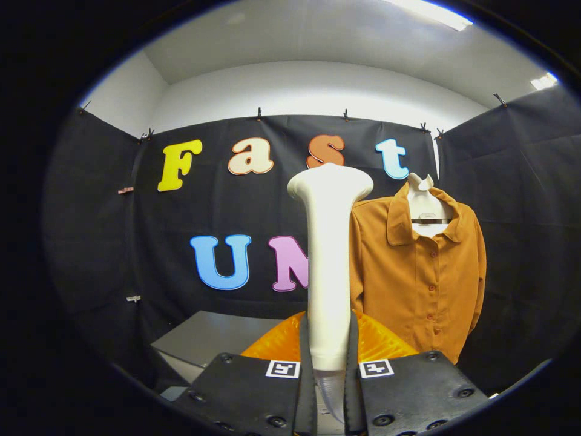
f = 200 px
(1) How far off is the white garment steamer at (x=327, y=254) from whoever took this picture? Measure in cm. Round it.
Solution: 13 cm.
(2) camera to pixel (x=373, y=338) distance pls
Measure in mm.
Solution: 82 mm.
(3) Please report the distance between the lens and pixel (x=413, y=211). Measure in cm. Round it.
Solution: 42 cm.
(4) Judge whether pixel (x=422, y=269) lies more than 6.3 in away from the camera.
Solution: Yes.
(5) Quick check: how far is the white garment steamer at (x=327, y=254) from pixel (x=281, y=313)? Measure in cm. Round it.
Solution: 92 cm.
